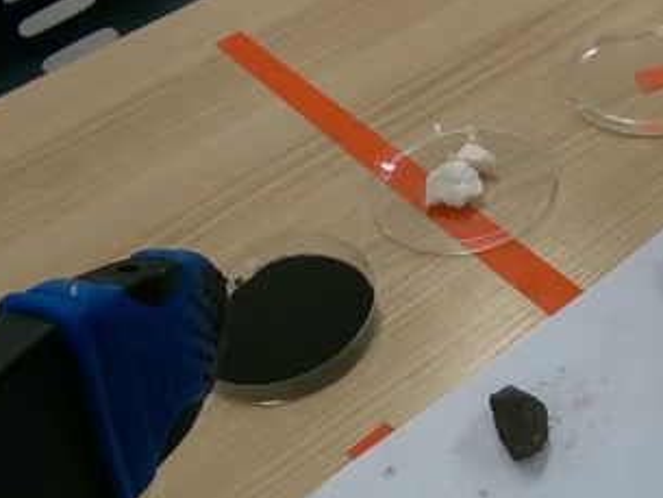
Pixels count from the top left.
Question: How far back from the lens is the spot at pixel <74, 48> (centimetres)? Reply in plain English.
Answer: The estimated depth of the spot at pixel <74, 48> from the camera is 125.3 centimetres.

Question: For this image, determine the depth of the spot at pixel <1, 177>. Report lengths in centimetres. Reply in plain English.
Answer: In camera coordinates, the spot at pixel <1, 177> has a depth of 52.7 centimetres.

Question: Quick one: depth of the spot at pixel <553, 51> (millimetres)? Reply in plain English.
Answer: The camera sees the spot at pixel <553, 51> at a depth of 487 millimetres.

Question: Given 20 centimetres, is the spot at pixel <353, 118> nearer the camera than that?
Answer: No

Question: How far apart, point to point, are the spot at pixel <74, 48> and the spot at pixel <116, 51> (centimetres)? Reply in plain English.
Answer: The distance of the spot at pixel <74, 48> from the spot at pixel <116, 51> is about 69.8 centimetres.

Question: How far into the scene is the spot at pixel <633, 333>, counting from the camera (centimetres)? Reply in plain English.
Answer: The spot at pixel <633, 333> has a depth from the camera of 33.4 centimetres.

